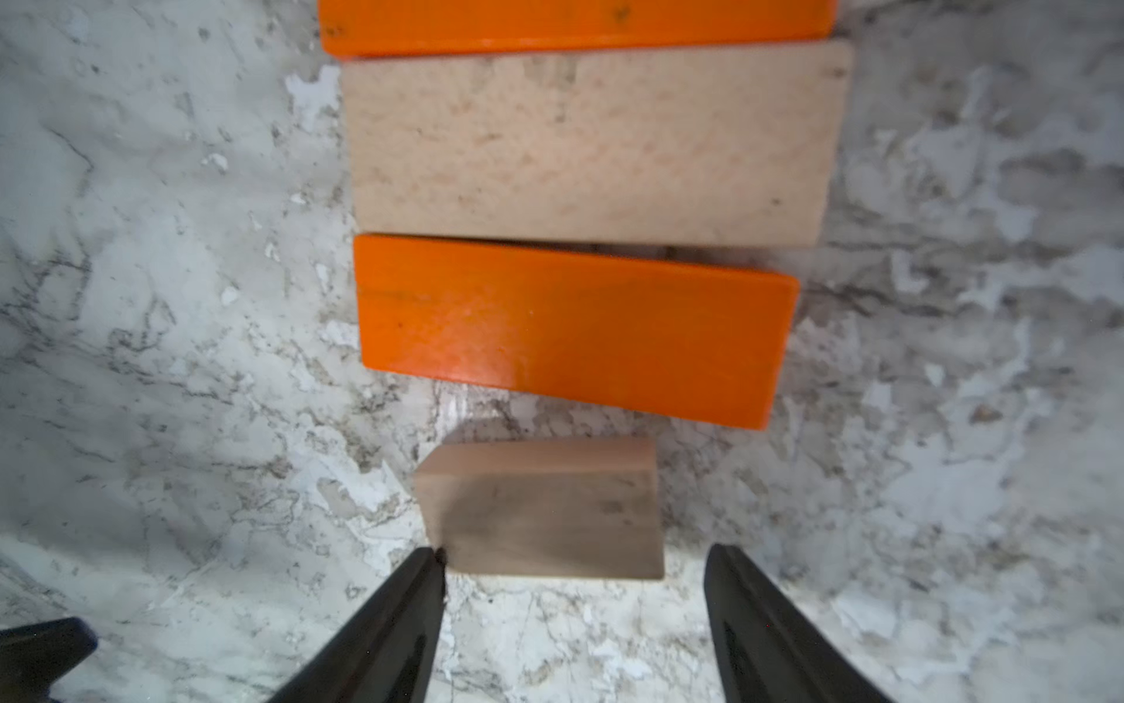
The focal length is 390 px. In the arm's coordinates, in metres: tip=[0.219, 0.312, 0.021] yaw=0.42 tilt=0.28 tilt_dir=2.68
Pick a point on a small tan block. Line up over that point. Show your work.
Small tan block: at (541, 504)
Spot straight below the gripper: (567, 574)
Offset right in the picture: about -0.006 m
Offset up in the picture: about 0.018 m
Picture right, in the arm's axes = (cos(yaw), sin(yaw)) = (cos(0.42), sin(0.42)) = (0.913, 0.408)
Picture up, in the arm's axes = (-sin(yaw), cos(yaw)) = (-0.408, 0.913)
Move = offset right * picture right + offset up * picture up = -0.006 * (0.913, 0.408) + 0.018 * (-0.408, 0.913) = (-0.013, 0.014) m
Target = tip + move = (0.219, 0.312) + (-0.013, 0.014) = (0.206, 0.326) m
Distance to move = sqrt((-0.013)^2 + 0.014^2) = 0.019 m
Already lined up (within 0.02 m)? 0.019 < 0.02, so yes
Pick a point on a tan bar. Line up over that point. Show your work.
Tan bar: at (590, 145)
Spot straight below the gripper: (567, 574)
Offset right in the picture: about 0.004 m
Offset up in the picture: about 0.088 m
Picture right, in the arm's axes = (cos(yaw), sin(yaw)) = (cos(0.42), sin(0.42)) = (0.913, 0.408)
Picture up, in the arm's axes = (-sin(yaw), cos(yaw)) = (-0.408, 0.913)
Move = offset right * picture right + offset up * picture up = 0.004 * (0.913, 0.408) + 0.088 * (-0.408, 0.913) = (-0.032, 0.082) m
Target = tip + move = (0.219, 0.312) + (-0.032, 0.082) = (0.187, 0.394) m
Distance to move = sqrt((-0.032)^2 + 0.082^2) = 0.088 m
Already lined up (within 0.02 m)? 0.088 >= 0.02, so no
